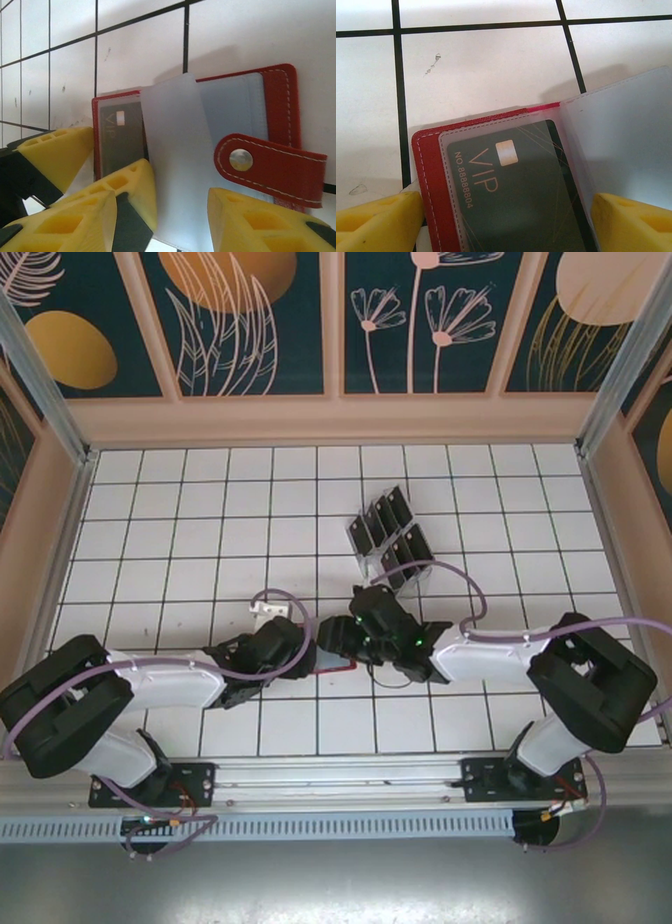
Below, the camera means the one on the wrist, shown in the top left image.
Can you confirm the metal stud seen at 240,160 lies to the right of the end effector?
yes

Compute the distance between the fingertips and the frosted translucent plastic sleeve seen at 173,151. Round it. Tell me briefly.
Close to 4 cm.

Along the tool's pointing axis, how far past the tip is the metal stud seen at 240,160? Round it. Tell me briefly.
Approximately 2 cm.

